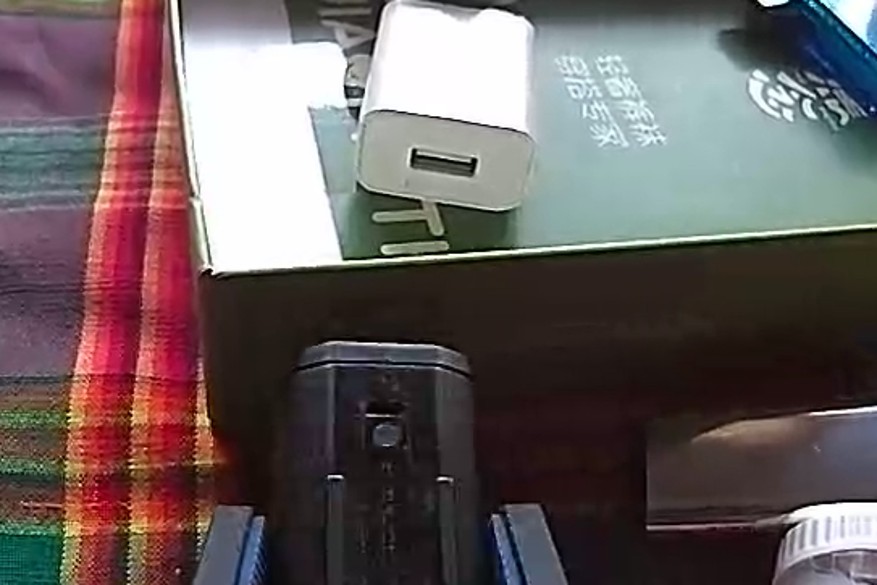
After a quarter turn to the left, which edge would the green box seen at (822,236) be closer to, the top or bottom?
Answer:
Top.
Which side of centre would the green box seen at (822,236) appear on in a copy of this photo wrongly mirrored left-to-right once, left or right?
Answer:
Left.
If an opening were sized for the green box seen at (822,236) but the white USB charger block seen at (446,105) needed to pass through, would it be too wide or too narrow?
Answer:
Too wide.
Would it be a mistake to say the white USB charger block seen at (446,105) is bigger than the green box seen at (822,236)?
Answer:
Yes.
